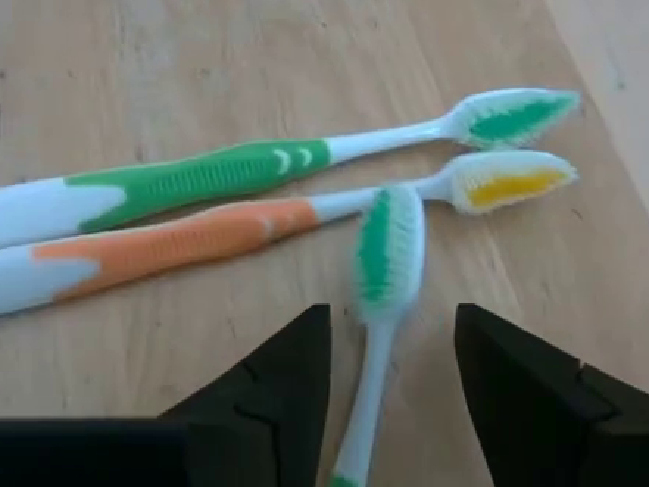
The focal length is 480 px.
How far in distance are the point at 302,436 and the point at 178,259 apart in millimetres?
51

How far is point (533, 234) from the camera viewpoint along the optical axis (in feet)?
0.40

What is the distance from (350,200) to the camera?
0.376ft

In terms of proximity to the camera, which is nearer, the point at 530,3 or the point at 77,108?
the point at 77,108

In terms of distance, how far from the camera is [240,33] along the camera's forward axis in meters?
0.13

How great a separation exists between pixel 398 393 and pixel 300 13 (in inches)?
4.22

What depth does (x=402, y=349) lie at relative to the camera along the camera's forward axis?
0.353 ft

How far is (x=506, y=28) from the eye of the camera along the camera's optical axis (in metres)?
0.14

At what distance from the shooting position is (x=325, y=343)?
0.09 m

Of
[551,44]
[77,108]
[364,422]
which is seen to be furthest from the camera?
[551,44]

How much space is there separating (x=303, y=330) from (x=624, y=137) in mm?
111

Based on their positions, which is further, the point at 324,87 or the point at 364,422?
the point at 324,87

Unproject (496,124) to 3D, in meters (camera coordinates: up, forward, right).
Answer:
(0.030, 0.117, 0.043)

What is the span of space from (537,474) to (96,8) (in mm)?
150

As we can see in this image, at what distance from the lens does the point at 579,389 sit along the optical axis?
65 millimetres

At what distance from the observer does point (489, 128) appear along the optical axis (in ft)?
0.39

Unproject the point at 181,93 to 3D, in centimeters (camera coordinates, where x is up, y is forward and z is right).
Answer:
(3.9, 12.5, -3.7)

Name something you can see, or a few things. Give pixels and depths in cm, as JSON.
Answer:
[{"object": "loose brush", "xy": [380, 292], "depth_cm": 9.9}]
